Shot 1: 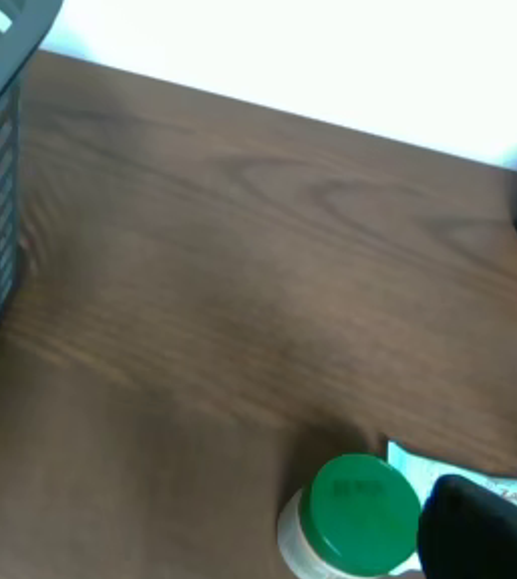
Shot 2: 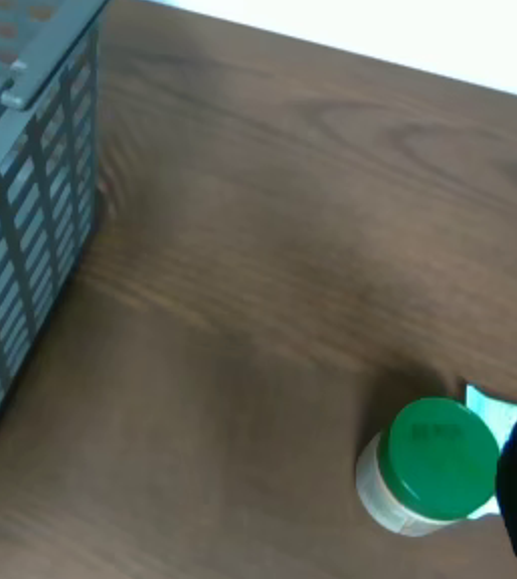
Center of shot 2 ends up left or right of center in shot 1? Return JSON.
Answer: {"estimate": "left"}
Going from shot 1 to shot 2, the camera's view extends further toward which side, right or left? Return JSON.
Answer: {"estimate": "left"}
